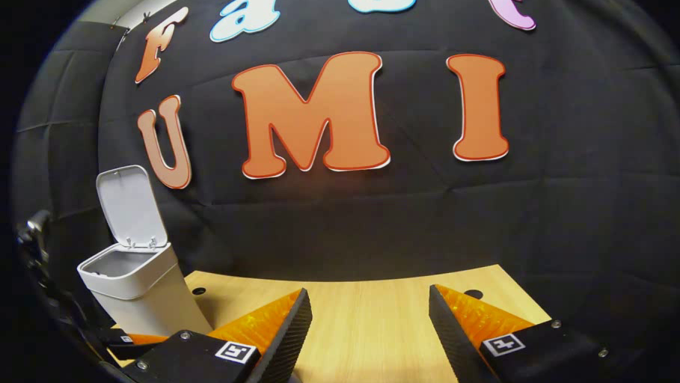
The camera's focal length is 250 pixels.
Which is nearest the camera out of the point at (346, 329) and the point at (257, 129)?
the point at (346, 329)
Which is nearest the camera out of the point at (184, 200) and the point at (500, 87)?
the point at (500, 87)
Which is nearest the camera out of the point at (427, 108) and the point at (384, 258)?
the point at (427, 108)
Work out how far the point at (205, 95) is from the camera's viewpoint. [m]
roughly 0.548 meters
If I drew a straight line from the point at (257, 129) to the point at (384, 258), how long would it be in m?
roughly 0.508 meters
